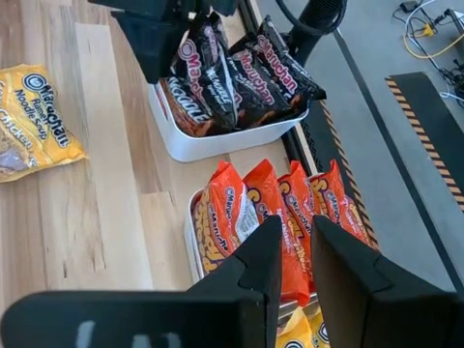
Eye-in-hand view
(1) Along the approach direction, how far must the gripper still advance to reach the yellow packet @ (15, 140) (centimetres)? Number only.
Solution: 21.8
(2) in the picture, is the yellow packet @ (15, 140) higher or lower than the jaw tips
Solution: higher
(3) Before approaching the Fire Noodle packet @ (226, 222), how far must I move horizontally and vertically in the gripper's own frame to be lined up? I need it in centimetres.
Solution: left: 4.6, down: 7.5
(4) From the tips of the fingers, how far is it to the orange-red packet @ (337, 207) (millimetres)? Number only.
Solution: 268
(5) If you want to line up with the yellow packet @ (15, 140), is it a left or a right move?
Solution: left
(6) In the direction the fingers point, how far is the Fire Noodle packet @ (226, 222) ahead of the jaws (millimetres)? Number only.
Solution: 139
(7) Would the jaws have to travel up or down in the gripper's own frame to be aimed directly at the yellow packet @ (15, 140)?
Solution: down
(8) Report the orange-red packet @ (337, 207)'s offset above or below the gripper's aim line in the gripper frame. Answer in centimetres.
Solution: down: 10.8
